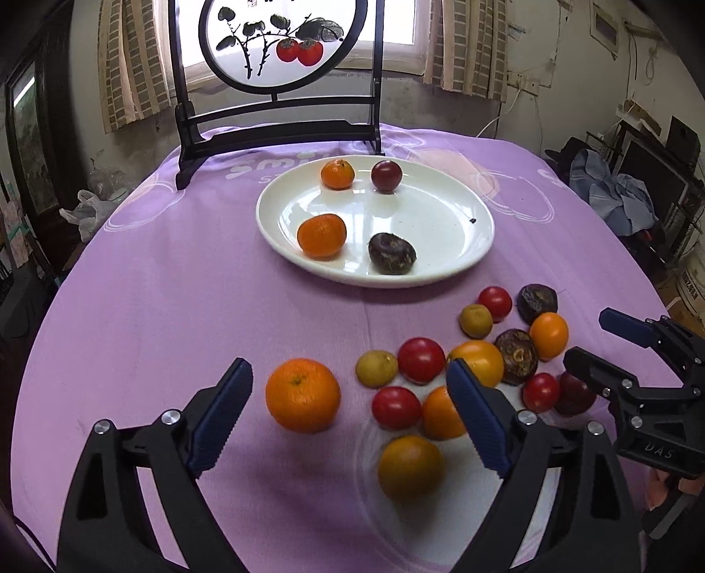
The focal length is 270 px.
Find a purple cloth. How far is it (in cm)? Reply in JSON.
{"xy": [177, 289], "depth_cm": 22.4}
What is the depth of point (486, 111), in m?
0.85
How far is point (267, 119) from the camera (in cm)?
88.9
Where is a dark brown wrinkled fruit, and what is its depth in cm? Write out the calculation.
Location: (392, 255)
Opposite edges: (369, 253), (415, 253)
Size in the image = 415 - 369 = 46 px
True size ≈ 4.0 cm
Depth = focal length × true size / size in the image = 270 × 4.0 / 46 = 23.5 cm
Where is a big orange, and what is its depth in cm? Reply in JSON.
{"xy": [302, 392], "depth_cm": 13.9}
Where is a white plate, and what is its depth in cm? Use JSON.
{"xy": [432, 207], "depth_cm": 31.3}
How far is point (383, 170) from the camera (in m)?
0.31
